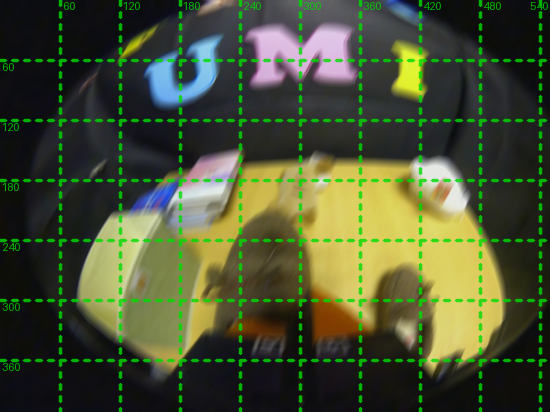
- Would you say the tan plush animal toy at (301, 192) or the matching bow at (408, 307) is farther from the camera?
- The tan plush animal toy.
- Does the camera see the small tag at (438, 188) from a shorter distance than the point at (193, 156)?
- Yes.
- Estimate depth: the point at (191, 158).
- About 75.8 centimeters.
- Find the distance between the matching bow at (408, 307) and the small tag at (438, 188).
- About 31.3 centimeters.
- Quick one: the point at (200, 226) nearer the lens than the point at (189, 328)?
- No.
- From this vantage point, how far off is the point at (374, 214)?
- About 40.6 centimeters.
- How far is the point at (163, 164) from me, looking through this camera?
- About 79.5 centimeters.
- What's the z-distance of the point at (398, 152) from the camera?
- About 64.0 centimeters.
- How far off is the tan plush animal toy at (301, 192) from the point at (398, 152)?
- About 55.0 centimeters.
